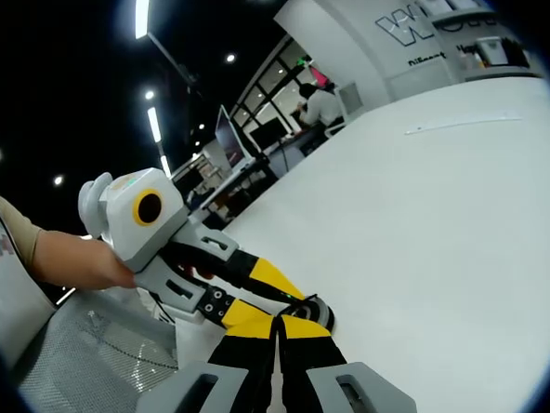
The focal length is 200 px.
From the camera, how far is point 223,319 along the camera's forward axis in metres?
0.113

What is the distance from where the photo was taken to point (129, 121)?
6.856ft

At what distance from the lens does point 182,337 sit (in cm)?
22.0

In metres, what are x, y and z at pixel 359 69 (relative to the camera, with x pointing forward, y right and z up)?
(1.532, 0.856, 1.441)

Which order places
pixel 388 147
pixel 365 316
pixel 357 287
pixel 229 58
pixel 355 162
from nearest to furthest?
1. pixel 365 316
2. pixel 357 287
3. pixel 388 147
4. pixel 355 162
5. pixel 229 58

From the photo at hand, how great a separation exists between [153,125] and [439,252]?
3.210 meters

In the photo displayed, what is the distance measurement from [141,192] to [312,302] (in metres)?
0.140

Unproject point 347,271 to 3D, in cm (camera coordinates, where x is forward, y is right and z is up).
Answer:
(16.3, 6.6, -5.8)

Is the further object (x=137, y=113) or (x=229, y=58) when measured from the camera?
(x=229, y=58)

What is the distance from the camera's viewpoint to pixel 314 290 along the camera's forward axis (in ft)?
0.551

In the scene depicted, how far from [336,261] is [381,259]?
0.157 ft

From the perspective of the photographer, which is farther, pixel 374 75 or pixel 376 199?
pixel 374 75

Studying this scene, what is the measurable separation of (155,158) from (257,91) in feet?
8.219

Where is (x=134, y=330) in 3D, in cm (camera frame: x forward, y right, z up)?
(20.7, -23.0, -19.4)

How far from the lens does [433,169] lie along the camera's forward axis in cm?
18.9

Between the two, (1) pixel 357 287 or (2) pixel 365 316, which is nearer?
(2) pixel 365 316

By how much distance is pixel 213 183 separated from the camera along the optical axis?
3.857 meters

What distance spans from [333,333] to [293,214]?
254 millimetres

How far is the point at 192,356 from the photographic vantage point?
171mm

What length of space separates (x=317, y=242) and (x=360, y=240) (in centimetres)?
6.1

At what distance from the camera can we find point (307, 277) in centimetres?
19.1

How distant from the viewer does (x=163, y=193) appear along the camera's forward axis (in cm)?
11.7

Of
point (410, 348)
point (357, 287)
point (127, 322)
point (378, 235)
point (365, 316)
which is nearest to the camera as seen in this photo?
point (410, 348)
